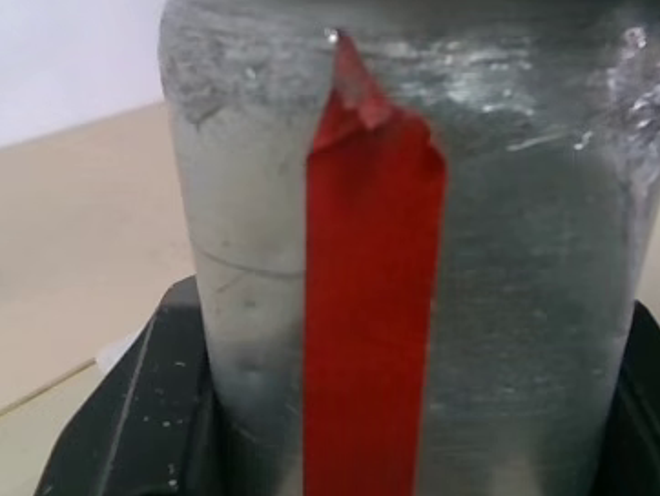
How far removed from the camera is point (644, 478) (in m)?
0.062

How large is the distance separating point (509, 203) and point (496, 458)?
0.022 m

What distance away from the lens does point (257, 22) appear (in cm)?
5.6

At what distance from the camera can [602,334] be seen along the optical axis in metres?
0.061

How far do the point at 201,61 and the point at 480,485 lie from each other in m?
0.043

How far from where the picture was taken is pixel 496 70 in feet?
0.176

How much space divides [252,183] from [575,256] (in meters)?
0.026

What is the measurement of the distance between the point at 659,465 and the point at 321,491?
28 millimetres

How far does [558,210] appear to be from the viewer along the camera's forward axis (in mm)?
55

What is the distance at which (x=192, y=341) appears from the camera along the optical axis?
72mm

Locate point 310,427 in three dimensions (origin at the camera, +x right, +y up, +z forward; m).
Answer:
(-0.002, -0.015, 0.059)

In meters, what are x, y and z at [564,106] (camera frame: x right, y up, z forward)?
(0.018, 0.011, 0.054)

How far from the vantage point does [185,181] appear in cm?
6.3

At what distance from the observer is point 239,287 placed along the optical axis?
6.1 centimetres

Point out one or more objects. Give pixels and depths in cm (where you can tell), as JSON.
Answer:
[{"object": "red strip", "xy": [371, 371], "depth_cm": 5.7}, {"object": "jar", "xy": [414, 296]}]
